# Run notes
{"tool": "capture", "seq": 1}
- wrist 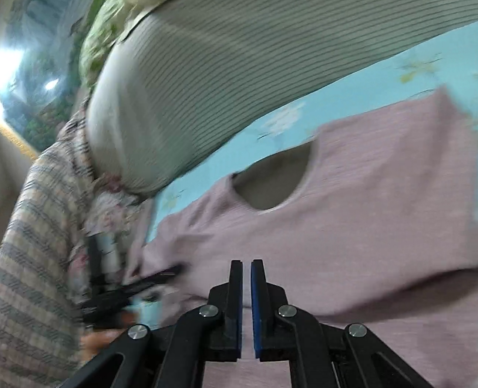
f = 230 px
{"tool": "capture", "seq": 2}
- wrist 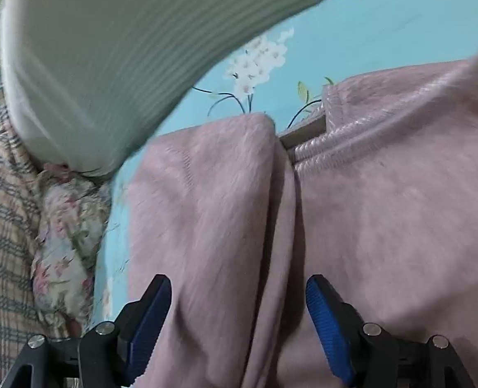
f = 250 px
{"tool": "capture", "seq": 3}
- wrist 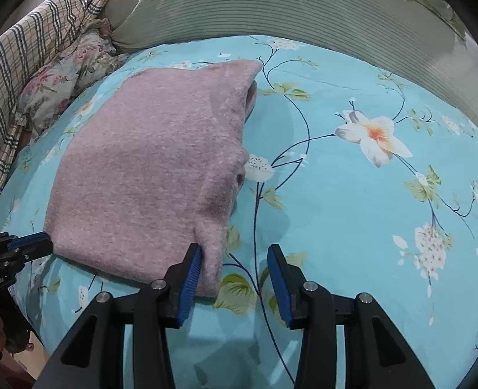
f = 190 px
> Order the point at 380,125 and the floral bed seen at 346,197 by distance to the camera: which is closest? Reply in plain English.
The nearer one is the floral bed seen at 346,197.
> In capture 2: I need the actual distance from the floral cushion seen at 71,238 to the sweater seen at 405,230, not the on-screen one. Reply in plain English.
About 663 millimeters, straight-line.
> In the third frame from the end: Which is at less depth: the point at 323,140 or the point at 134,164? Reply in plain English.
The point at 323,140, it seems.
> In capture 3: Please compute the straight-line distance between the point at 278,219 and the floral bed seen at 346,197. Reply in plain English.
About 68 millimeters apart.
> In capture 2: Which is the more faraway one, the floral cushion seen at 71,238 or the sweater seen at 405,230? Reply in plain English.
The floral cushion, it's more distant.
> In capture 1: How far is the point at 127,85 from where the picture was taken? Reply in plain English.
It's about 411 millimeters away.
